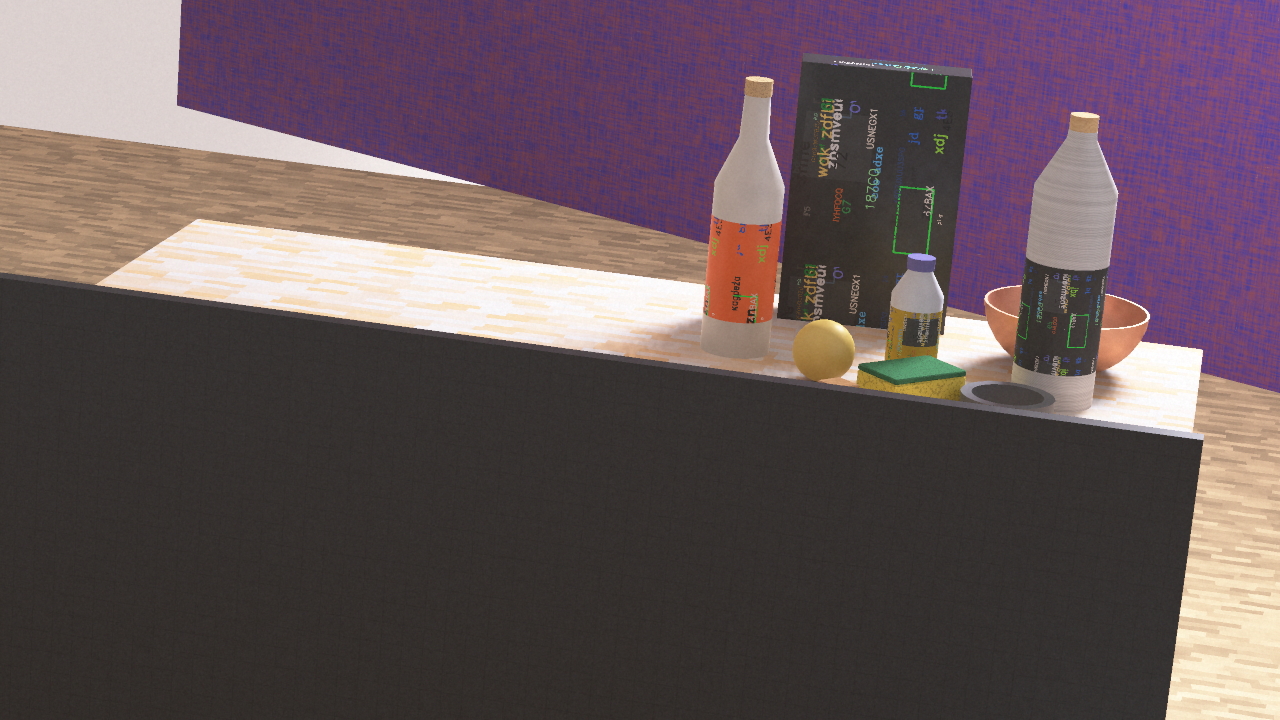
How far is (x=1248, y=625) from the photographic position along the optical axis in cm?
555.1

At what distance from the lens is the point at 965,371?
3.386m

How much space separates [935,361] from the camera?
341.2cm

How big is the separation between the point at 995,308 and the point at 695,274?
407.9cm

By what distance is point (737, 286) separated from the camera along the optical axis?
348.1 cm

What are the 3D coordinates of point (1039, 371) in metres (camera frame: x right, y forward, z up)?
(0.421, 3.397, -0.012)

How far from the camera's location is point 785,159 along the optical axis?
771.5 cm

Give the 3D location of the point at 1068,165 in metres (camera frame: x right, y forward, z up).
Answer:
(0.445, 3.350, 0.202)

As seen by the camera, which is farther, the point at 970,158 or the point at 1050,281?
the point at 970,158

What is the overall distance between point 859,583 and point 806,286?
0.686 metres

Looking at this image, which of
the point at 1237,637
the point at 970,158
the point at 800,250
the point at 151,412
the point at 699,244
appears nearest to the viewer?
the point at 151,412

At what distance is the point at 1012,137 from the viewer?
288.13 inches

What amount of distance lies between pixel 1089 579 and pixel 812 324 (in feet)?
1.769

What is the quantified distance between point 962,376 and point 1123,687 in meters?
0.479

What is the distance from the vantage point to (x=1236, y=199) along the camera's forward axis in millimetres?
6999

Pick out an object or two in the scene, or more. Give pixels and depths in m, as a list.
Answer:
- bottle (1067, 270): 3.362 m

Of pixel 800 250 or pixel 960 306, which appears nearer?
pixel 800 250

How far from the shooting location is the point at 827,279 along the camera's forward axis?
3.662 meters
